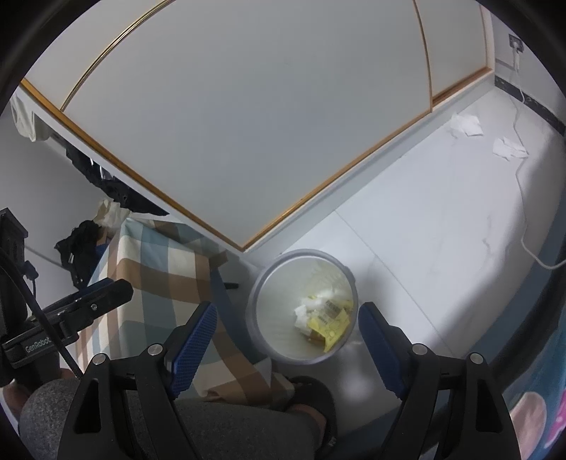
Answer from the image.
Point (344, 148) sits 494 mm from the camera.
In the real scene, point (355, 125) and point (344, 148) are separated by 67 mm, point to point.
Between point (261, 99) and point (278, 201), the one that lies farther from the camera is point (278, 201).
